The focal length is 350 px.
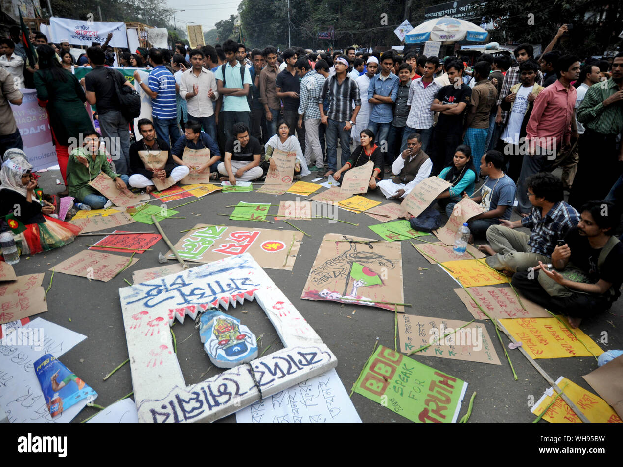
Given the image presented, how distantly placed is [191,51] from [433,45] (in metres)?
6.58

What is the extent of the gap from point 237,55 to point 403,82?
4307mm

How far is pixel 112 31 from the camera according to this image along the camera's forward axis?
12.8 m

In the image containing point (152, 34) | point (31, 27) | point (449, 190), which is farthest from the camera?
point (152, 34)

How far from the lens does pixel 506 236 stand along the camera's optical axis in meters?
3.98

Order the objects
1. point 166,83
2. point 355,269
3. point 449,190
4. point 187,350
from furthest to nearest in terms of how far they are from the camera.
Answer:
point 166,83 → point 449,190 → point 355,269 → point 187,350

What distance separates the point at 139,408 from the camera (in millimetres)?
2115

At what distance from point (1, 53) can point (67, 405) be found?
6.83 m

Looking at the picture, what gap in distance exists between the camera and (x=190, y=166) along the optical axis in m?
6.21

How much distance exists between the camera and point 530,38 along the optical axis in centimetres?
1562

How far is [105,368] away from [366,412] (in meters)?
1.84

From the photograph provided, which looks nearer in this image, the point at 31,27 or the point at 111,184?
the point at 111,184

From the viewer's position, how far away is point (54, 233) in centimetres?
408

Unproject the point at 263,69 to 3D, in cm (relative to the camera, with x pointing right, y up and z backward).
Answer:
(-95, 327, -705)

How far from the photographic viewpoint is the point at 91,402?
2249 millimetres

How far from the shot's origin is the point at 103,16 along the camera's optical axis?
44765mm

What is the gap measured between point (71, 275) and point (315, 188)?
147 inches

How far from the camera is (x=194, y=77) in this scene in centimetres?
646

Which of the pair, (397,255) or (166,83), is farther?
(166,83)

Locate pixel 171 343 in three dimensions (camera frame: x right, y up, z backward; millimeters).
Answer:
(-1029, -806, -2607)

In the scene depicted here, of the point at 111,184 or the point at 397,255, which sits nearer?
the point at 397,255

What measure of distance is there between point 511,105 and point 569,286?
405cm

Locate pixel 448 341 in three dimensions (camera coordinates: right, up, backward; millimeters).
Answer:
(1083, -854, -2815)
